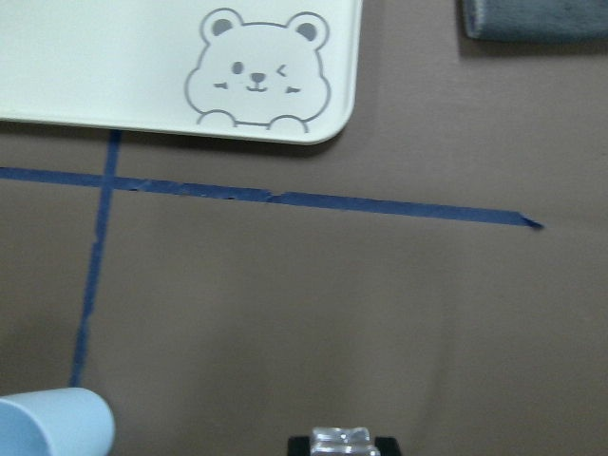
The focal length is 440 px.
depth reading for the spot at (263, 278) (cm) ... 32
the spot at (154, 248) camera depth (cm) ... 33
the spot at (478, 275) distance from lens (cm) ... 31
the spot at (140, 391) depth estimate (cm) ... 31
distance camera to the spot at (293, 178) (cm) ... 33
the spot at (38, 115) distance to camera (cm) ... 35
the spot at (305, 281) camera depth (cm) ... 32
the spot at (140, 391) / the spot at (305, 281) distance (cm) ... 14
